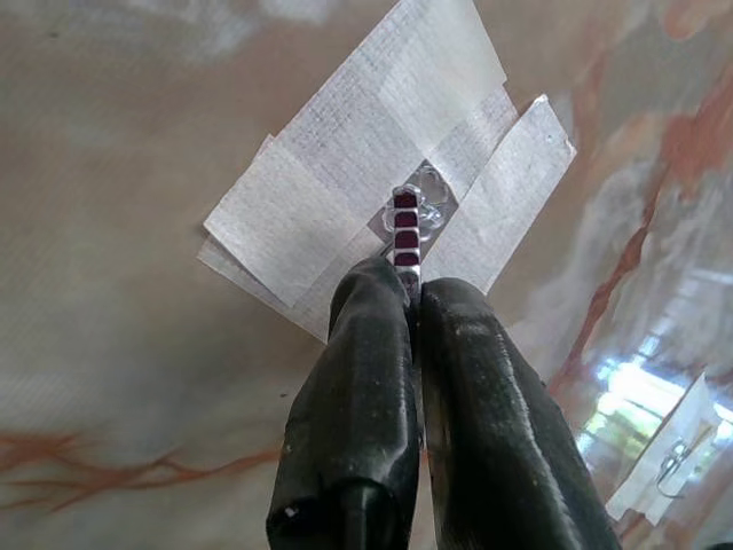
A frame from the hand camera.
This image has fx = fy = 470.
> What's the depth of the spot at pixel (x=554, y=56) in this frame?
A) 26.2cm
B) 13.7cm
B) 13.7cm
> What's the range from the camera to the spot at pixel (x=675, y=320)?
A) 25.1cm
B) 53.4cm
A) 25.1cm
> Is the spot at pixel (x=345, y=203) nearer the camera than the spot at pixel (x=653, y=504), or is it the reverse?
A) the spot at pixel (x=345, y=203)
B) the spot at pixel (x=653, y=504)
A) the spot at pixel (x=345, y=203)
